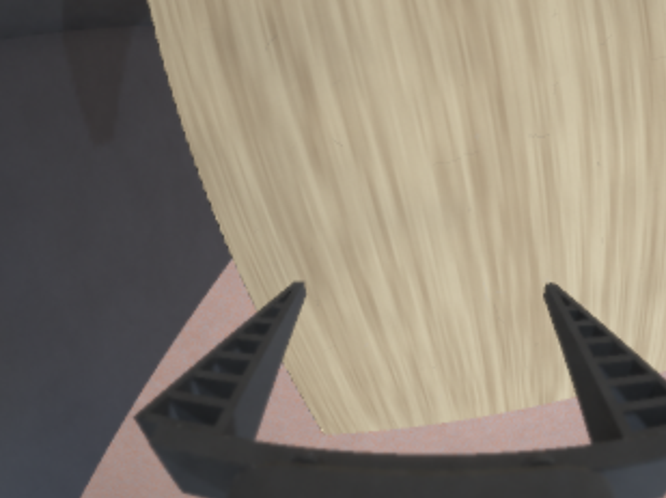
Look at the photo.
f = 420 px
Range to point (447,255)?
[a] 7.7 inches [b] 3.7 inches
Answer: a
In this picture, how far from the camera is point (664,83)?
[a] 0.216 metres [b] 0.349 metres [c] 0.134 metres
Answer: c
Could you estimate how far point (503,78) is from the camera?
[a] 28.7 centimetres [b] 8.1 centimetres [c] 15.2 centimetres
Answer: c
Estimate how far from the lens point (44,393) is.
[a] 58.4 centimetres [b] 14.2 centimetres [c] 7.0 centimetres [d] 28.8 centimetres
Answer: d
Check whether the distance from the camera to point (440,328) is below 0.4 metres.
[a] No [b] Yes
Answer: b
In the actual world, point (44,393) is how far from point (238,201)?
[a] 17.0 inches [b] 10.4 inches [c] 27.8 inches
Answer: b
